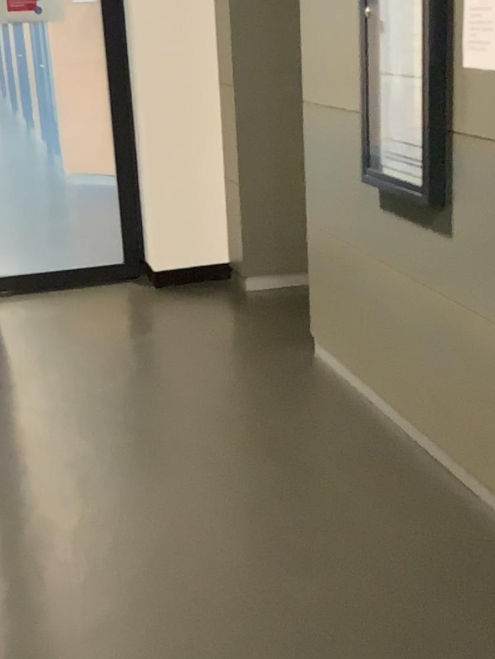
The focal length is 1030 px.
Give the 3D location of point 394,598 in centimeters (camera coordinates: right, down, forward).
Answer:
(37, 68, 264)

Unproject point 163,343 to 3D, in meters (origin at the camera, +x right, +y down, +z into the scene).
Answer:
(-0.38, 0.06, 4.69)

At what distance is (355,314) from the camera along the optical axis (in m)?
3.94

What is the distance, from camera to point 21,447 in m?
3.68

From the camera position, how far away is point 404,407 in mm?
3604

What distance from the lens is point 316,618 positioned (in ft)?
8.44

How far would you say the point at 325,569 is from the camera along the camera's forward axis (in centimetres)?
280

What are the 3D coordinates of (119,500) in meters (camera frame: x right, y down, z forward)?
(-0.40, 0.53, 3.24)

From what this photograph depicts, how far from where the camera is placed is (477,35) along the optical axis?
2.75 metres

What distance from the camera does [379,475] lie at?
10.9 feet

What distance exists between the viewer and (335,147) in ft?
12.9

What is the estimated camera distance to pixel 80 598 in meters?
2.71
